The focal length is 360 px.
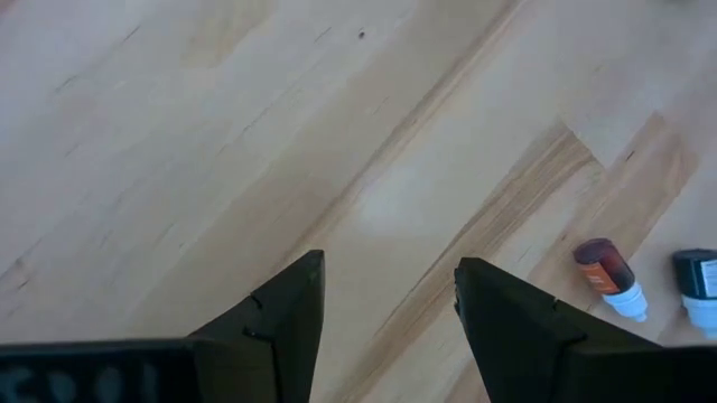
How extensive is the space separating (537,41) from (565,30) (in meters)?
0.018

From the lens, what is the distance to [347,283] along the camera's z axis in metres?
0.167

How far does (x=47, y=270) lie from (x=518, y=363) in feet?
0.566

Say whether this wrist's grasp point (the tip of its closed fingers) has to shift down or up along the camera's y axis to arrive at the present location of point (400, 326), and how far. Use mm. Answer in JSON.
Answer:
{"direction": "down", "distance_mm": 39}

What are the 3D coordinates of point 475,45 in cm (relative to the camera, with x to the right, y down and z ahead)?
(5.5, -7.8, 17.6)

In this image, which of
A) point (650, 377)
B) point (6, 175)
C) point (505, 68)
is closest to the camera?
point (650, 377)

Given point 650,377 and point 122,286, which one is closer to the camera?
point 650,377

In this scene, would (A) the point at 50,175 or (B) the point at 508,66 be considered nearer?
(A) the point at 50,175

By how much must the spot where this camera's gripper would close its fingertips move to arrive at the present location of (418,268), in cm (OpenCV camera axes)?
(1.7, 1.1, 6.4)

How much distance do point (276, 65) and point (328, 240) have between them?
0.264 ft

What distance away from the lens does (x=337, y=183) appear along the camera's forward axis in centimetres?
16.5

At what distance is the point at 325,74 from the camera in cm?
16.2

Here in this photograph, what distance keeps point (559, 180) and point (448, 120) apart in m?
0.068

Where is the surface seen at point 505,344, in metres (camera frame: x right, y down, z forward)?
(0.031, 0.030, 0.078)

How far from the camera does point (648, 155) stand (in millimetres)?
198

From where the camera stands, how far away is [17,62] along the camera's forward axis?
0.139 m

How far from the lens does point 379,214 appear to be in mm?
169

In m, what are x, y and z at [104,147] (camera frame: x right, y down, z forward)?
(-0.105, -0.024, 0.146)

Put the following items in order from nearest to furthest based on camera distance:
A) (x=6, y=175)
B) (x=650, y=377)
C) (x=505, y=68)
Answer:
(x=650, y=377) < (x=6, y=175) < (x=505, y=68)

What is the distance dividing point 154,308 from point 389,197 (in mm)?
112

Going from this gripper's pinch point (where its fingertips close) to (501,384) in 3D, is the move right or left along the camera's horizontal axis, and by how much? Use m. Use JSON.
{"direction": "right", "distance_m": 0.021}

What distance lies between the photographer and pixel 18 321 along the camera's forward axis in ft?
0.466

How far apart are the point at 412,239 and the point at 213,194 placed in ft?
0.301

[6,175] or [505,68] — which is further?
[505,68]

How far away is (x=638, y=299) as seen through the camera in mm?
179

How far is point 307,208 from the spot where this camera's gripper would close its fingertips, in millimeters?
65

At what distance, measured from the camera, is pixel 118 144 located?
0.147 m
